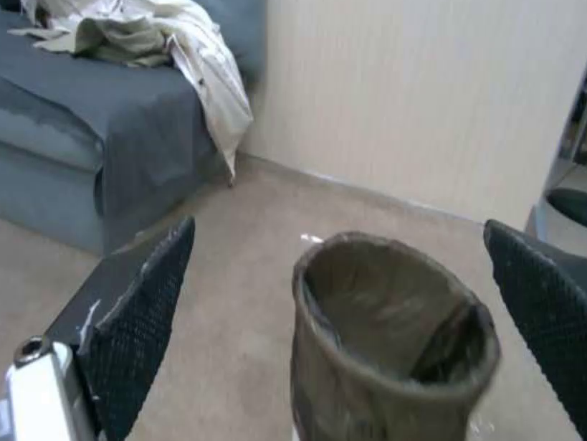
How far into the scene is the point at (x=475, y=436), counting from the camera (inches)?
24.3 in
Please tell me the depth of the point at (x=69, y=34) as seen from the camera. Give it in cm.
101.2 cm
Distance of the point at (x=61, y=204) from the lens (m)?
0.783 m
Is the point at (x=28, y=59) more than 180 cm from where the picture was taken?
nope
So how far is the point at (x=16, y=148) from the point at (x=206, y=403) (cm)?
59.8 cm
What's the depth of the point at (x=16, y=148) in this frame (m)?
0.768 m
